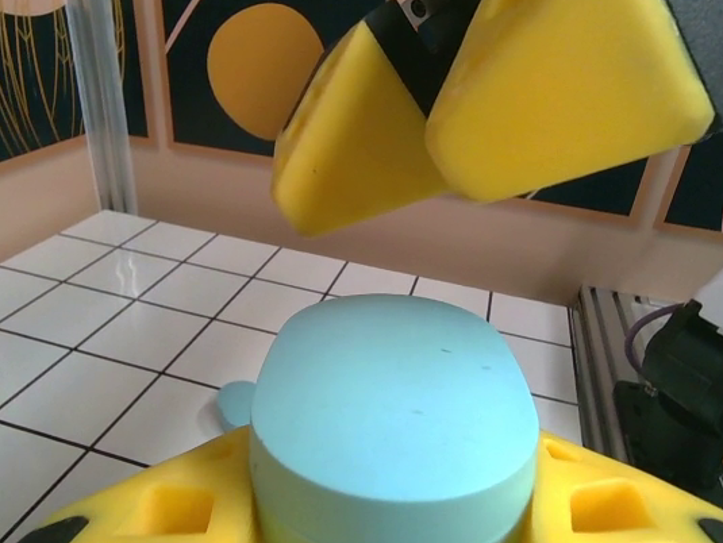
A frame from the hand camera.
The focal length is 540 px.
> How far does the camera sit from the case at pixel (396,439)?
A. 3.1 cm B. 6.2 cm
B. 6.2 cm
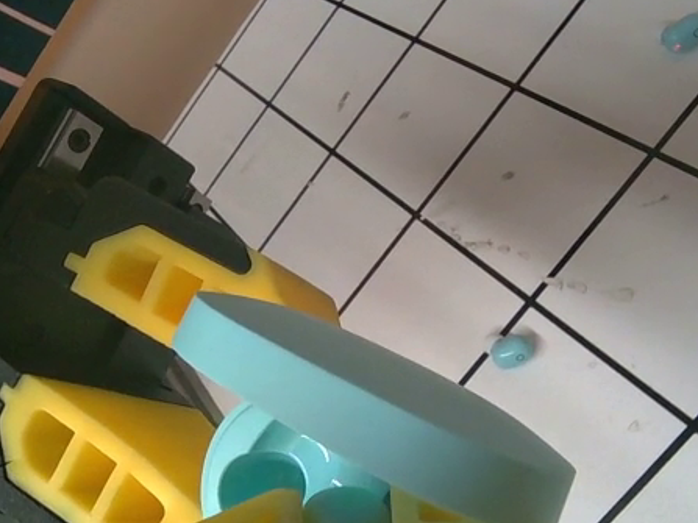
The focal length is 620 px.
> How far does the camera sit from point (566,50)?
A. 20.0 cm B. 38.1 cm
B. 38.1 cm
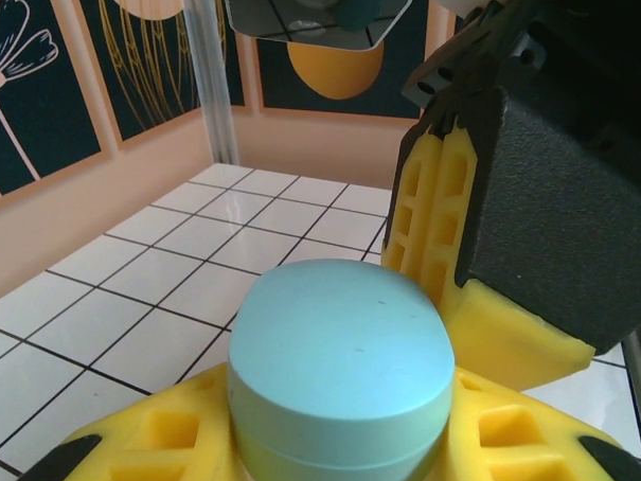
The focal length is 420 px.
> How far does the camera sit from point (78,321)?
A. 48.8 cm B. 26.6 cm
A. 48.8 cm
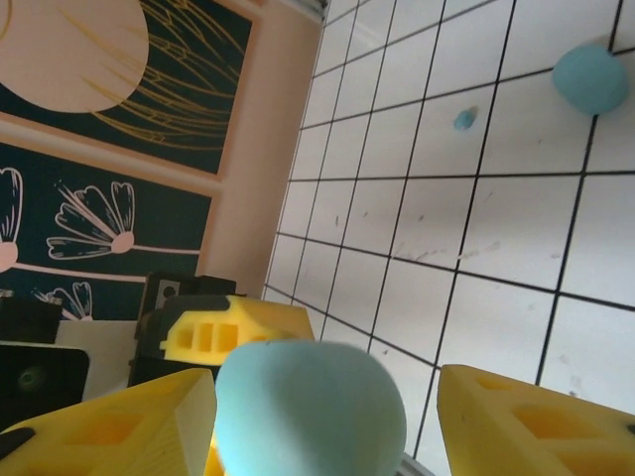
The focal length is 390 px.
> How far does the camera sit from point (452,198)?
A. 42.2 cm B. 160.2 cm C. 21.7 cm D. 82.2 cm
A. 42.2 cm
